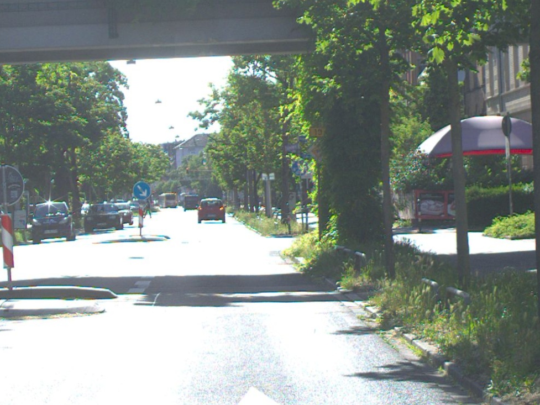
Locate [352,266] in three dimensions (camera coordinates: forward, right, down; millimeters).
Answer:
(33343, 1463, 1107)

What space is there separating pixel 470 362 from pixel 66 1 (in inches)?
964

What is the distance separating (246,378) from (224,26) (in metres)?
24.1

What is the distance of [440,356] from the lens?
1711 centimetres

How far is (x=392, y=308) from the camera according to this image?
23258 mm

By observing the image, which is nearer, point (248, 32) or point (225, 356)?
point (225, 356)

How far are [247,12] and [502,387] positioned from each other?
84.7 ft

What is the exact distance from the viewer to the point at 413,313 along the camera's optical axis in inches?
833

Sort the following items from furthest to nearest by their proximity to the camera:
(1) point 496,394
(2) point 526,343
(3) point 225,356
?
(3) point 225,356, (2) point 526,343, (1) point 496,394

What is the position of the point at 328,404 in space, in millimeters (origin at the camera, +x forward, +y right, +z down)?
(13644, 419, 1449)

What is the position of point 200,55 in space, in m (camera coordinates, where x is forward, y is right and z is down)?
(42.71, -1.56, -3.29)

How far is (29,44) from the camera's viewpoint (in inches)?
1538

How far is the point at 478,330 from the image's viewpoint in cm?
1718

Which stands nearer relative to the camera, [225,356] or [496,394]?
[496,394]

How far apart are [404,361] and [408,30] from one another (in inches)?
416

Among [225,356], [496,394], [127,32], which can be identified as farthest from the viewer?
[127,32]

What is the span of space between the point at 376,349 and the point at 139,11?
21851mm

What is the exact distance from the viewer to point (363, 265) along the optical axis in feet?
103

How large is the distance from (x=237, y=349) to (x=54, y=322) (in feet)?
16.4

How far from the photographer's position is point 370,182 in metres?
38.1

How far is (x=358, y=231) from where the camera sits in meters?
38.3

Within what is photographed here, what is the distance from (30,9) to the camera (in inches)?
1533
